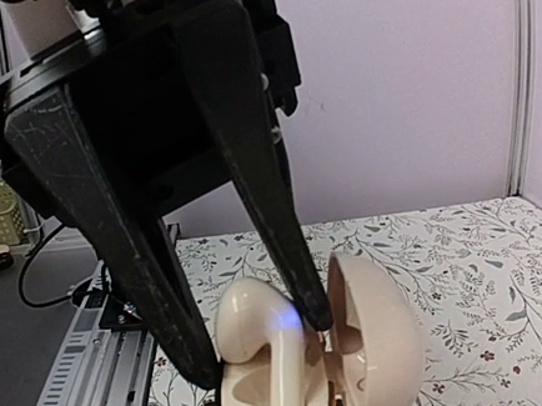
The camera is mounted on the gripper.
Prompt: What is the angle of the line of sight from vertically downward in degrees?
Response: 67°

